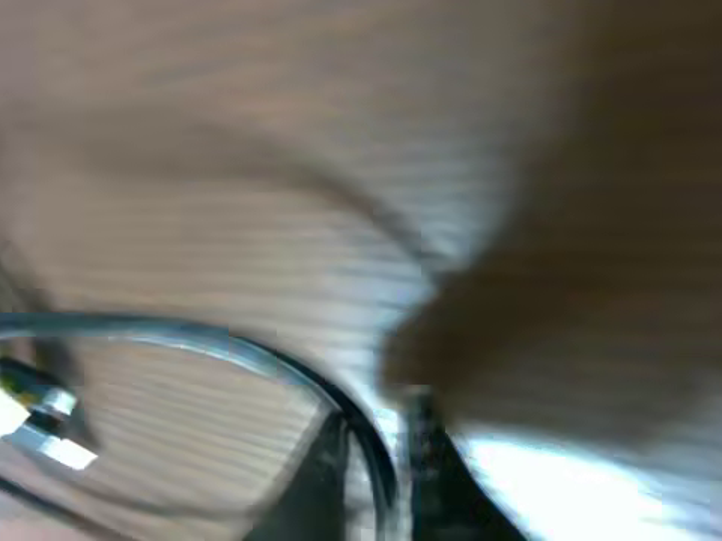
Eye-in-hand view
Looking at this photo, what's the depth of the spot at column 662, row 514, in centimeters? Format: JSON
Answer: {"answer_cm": 8.3}
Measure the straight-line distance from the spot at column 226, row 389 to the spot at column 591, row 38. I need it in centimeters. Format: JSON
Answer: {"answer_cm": 11.0}
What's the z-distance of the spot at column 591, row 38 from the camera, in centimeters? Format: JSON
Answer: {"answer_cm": 6.9}
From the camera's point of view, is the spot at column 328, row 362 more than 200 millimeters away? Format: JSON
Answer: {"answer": false}
